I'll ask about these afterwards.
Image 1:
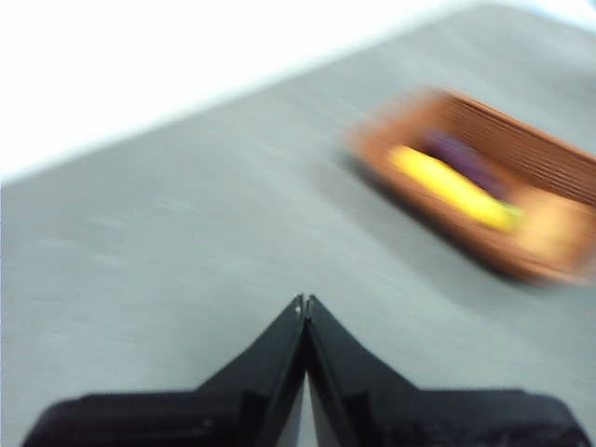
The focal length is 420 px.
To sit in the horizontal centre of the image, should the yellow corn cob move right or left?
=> left
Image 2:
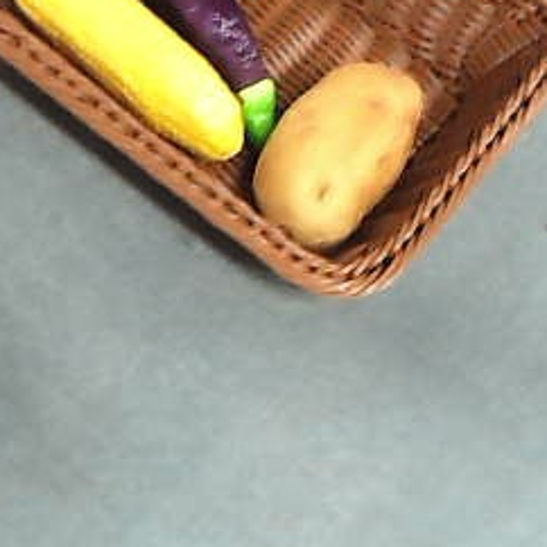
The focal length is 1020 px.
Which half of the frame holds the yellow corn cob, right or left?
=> left
